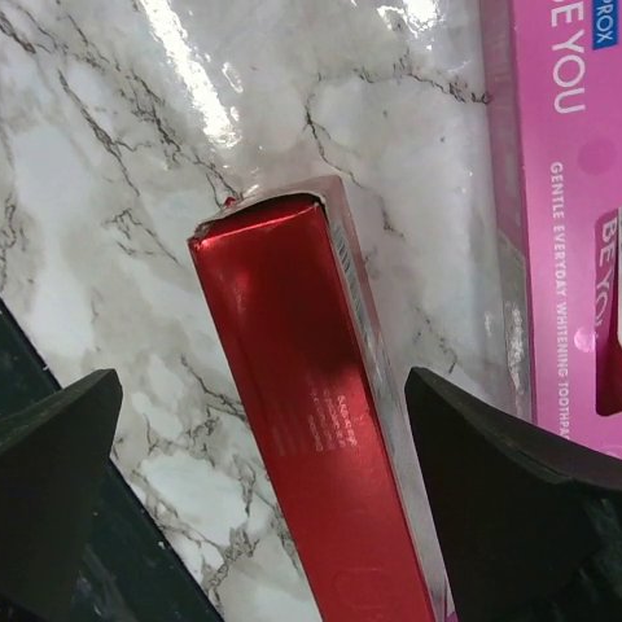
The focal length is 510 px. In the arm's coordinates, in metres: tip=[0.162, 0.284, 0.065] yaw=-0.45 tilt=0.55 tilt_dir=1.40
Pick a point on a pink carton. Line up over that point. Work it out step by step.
Pink carton: at (575, 68)
Going straight down, the gripper lands at: (260, 381)
Gap right in the image: about 0.076 m
Gap up in the image: about 0.082 m
Image right, in the arm's axes = (cos(yaw), sin(yaw)) = (cos(-0.45), sin(-0.45)) = (0.900, -0.435)
Image up, in the arm's axes = (-sin(yaw), cos(yaw)) = (0.435, 0.900)
Move = gap right * image right + gap up * image up = 0.076 * (0.900, -0.435) + 0.082 * (0.435, 0.900) = (0.104, 0.041) m
New position = tip + move = (0.162, 0.284) + (0.104, 0.041) = (0.266, 0.325) m
Length of the move = sqrt(0.104^2 + 0.041^2) = 0.112 m
Lined up before moving (within 0.02 m)? 0.112 >= 0.02, so no
